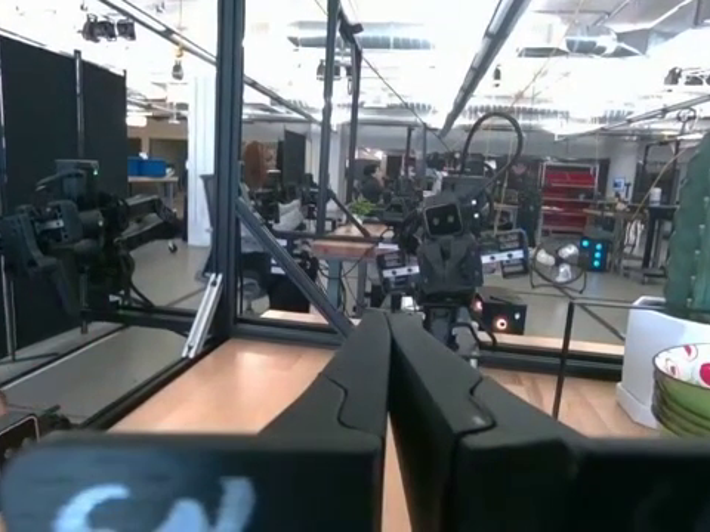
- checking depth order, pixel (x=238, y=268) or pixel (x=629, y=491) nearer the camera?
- Pixel (x=629, y=491), by the look of it.
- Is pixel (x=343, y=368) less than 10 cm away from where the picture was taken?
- yep
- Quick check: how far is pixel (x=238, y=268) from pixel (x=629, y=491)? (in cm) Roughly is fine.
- About 96 cm apart.
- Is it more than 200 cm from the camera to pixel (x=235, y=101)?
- nope
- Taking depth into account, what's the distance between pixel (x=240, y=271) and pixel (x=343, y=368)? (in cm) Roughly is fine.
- It's about 91 cm.
